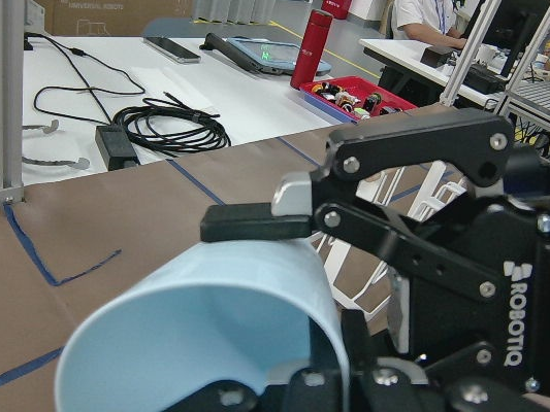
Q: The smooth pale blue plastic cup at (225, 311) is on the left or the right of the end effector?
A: From what I can see, left.
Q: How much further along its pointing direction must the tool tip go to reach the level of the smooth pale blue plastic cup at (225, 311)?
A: 0.020 m forward.
